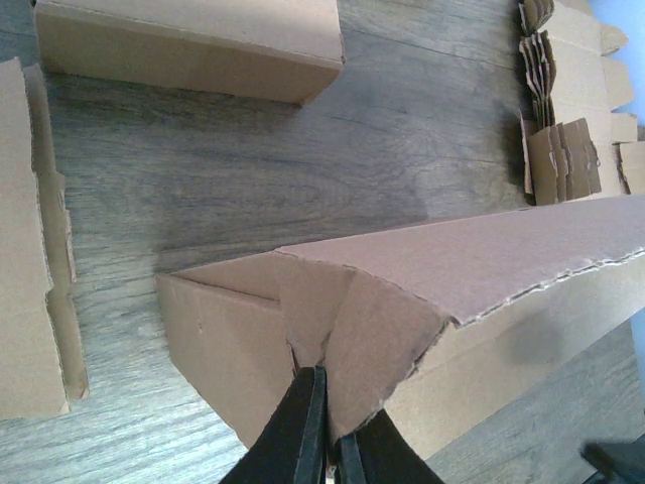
Relative to the cardboard @ 272,49, is the gripper on the left side?
A. No
B. Yes
A
Which horizontal direction does the box @ 43,373 take toward the cardboard @ 272,49 in this image, right or left?
A. right
B. left
A
Hey, if I nudge the gripper 50 cm forward, are the fingertips going to end up past the cardboard @ 272,49?
A. Yes
B. No
A
Moving forward 16 cm, would the gripper's fingertips go farther than the box @ 43,373?
A. No
B. Yes
B
In the frame, which way do you look from the cardboard @ 272,49 to find the box @ 43,373: down or up?
A. down
B. up
A
